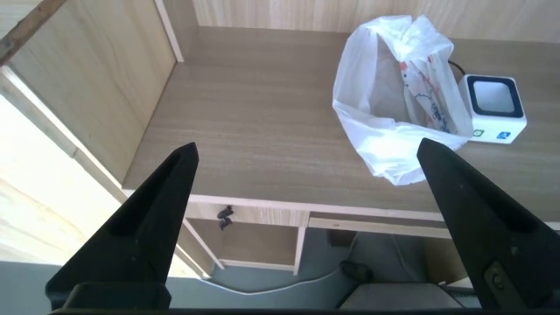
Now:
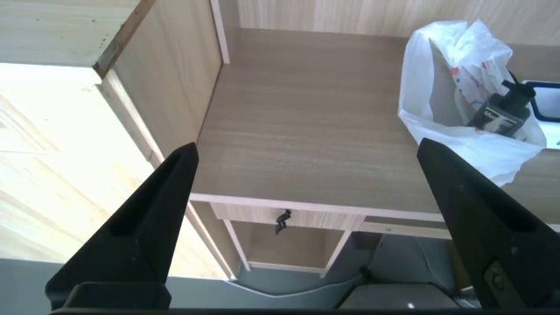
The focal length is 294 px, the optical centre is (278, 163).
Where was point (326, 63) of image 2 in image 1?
[280, 60]
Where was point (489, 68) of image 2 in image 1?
[433, 62]
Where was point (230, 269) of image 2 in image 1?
[200, 267]
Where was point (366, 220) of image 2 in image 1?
[311, 215]
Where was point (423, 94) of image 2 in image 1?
[366, 89]
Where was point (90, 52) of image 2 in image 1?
out of view
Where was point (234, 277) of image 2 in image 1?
[206, 275]
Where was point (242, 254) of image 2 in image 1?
[210, 252]
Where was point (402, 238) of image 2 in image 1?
[377, 235]
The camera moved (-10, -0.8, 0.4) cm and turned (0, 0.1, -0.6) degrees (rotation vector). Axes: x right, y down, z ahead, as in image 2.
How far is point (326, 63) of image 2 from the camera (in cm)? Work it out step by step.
Same point in image 1: (280, 60)
Lens distortion: small
Corrected for the turn = (280, 60) rotated by (0, -0.1, 0.6) degrees = (281, 60)
Shift in x = 281 - 326 = -45 px
Pixels from centre = 281 - 278 = 3 px
Depth = (focal length * move right - pixels from centre * move ahead) / shift = (294 * (-10) - 3 * 0.4) / (-45) = (-2940 - 1.2) / (-45) = -2941.2 / (-45) = 65.4 cm
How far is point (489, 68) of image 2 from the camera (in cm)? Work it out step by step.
Same point in image 1: (433, 62)
Lens distortion: small
Corrected for the turn = (433, 62) rotated by (0, -0.1, 0.6) degrees = (433, 64)
Shift in x = 433 - 489 = -56 px
Pixels from centre = 433 - 278 = 155 px
Depth = (focal length * move right - pixels from centre * move ahead) / shift = (294 * (-10) - 155 * 0.4) / (-56) = (-2940 - 62) / (-56) = -3002 / (-56) = 53.6 cm
